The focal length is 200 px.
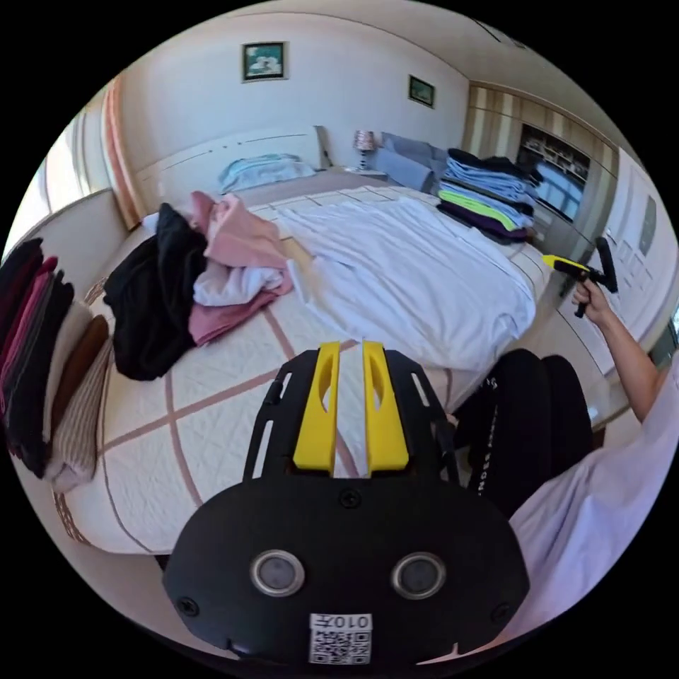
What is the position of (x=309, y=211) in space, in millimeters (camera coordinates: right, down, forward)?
(-110, -447, 564)

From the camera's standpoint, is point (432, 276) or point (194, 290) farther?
point (432, 276)

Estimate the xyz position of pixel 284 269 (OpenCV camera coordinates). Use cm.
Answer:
(-8.3, -10.9, 26.3)

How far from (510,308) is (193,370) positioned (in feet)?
1.857

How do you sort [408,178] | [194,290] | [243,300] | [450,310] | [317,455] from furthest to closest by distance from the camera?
1. [408,178]
2. [450,310]
3. [243,300]
4. [194,290]
5. [317,455]

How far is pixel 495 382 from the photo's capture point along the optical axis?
318 millimetres

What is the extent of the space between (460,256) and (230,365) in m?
0.512

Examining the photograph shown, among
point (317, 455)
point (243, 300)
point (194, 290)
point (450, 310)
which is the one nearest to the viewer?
point (317, 455)

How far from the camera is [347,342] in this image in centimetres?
24.4

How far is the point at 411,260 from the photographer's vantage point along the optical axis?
1.191 ft

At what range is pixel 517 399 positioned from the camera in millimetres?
259

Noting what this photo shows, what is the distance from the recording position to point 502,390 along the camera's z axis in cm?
29.4

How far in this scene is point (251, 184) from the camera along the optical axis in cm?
101.8

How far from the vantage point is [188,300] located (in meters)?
0.200

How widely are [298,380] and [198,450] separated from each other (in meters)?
0.172

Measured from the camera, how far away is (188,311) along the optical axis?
205 millimetres

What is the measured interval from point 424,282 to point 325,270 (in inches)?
6.92

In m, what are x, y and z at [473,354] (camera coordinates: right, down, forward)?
(0.195, 0.013, 0.257)

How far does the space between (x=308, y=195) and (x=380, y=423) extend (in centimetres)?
96.3

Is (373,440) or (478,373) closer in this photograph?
(373,440)

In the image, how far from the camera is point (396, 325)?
0.851 feet

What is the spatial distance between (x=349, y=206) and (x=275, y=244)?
44.4cm

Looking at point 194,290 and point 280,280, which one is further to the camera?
point 280,280
